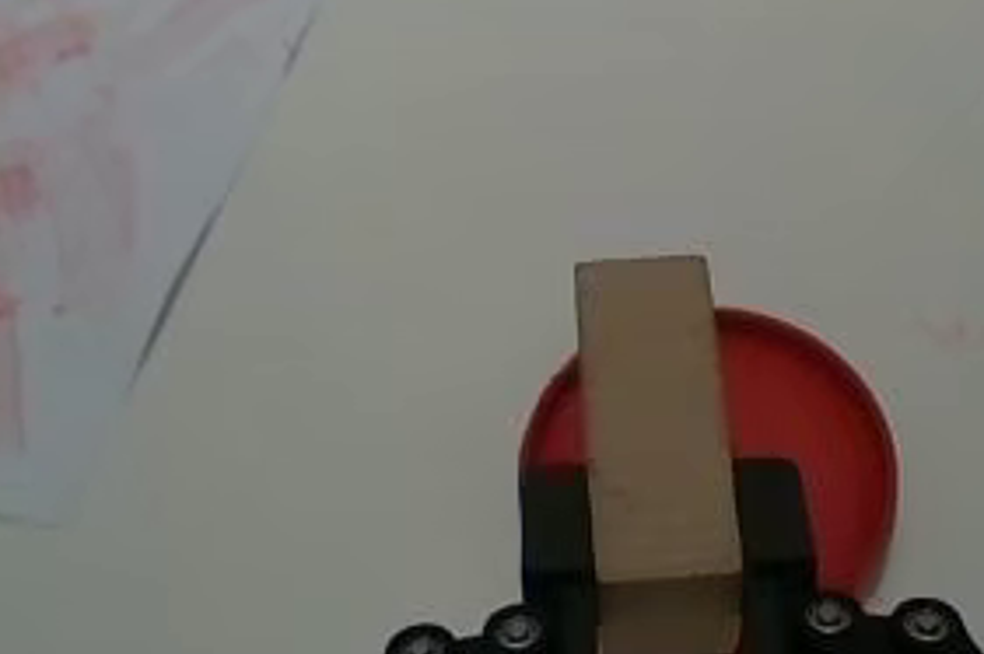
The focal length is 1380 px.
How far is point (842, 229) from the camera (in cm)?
27.8
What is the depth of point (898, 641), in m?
0.146
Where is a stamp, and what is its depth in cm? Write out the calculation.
Pixel: (656, 445)
Edge pixels: (585, 465), (731, 453)
Apparent size = sqrt((731 - 585)^2 + (465 - 453)^2) = 146 px
Real size ≈ 1.8 cm
Depth = focal length * real size / apparent size = 1380 * 1.8 / 146 = 17.0 cm
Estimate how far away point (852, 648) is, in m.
0.147
